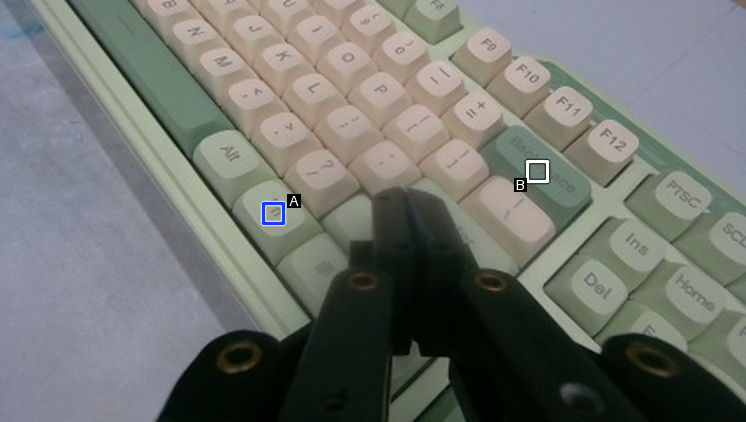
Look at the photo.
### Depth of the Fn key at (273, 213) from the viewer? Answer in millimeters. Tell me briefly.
The camera is separated from the Fn key at (273, 213) by 109 millimeters.

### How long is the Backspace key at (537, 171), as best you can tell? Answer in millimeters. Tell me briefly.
Judging from the image, the Backspace key at (537, 171) is about 36 millimeters long.

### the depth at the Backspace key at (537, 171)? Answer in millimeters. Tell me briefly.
The Backspace key at (537, 171) appears at a camera distance of 123 millimeters.

